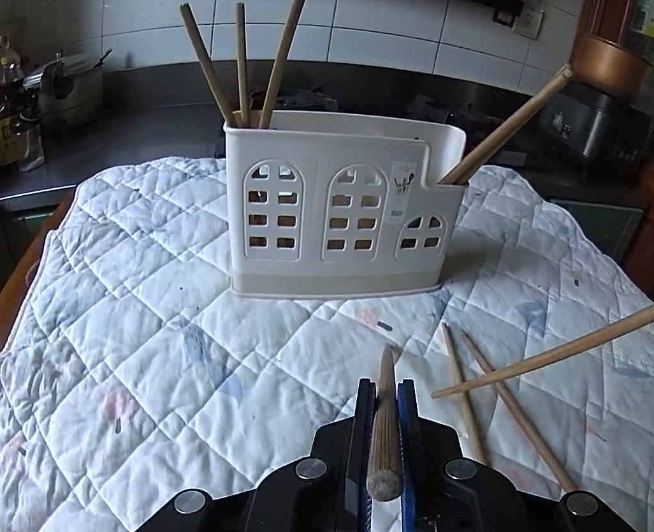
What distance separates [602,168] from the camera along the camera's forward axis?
81.3cm

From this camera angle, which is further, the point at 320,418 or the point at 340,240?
the point at 340,240

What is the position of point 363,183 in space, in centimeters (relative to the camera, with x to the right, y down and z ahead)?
(2.5, -5.9, 27.8)

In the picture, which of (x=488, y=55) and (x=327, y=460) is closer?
(x=327, y=460)

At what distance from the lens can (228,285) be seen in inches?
13.35

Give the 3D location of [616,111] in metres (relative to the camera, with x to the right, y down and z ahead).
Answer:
(0.689, -0.403, 0.721)

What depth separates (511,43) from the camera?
1018 mm

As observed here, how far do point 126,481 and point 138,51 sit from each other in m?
1.07

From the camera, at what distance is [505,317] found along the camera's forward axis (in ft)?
1.09

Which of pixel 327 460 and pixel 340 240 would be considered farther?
pixel 340 240

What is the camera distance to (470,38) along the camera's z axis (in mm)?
1005

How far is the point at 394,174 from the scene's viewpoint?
0.908ft

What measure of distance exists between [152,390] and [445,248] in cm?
26.3

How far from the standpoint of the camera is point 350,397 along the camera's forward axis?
254mm

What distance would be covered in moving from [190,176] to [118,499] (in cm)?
43.6

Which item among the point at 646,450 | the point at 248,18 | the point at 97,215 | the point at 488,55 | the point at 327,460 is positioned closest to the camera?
the point at 327,460

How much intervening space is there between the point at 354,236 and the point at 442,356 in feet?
0.38

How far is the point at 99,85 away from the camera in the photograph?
79.7 cm

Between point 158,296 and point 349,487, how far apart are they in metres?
0.29

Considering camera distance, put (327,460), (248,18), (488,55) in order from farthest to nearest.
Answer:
1. (488,55)
2. (248,18)
3. (327,460)

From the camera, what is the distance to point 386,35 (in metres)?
0.98

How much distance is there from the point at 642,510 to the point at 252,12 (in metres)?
1.19

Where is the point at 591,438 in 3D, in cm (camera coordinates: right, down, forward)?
(19.1, 12.7, 22.1)
